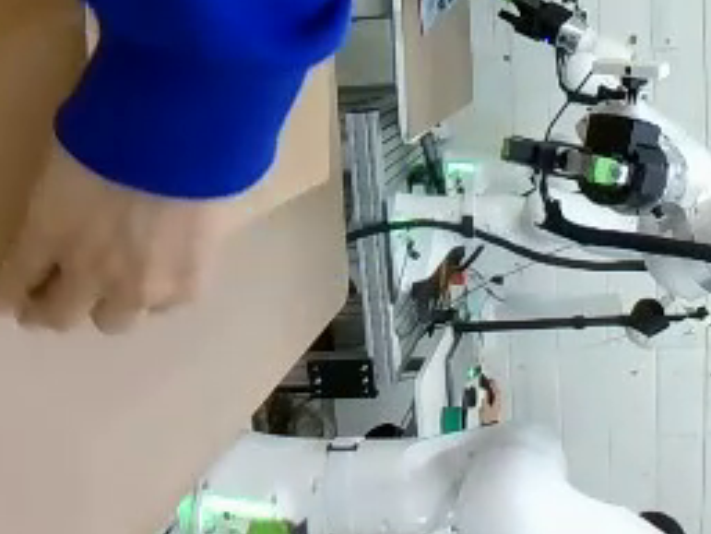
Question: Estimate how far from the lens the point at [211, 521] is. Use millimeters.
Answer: 1046 millimeters

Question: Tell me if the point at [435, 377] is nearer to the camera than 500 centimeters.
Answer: yes

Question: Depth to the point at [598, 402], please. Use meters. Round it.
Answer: 3.62 meters

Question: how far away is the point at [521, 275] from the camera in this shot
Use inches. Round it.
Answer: 119 inches

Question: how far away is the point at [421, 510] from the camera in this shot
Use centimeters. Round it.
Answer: 103 centimeters

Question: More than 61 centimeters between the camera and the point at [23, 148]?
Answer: no

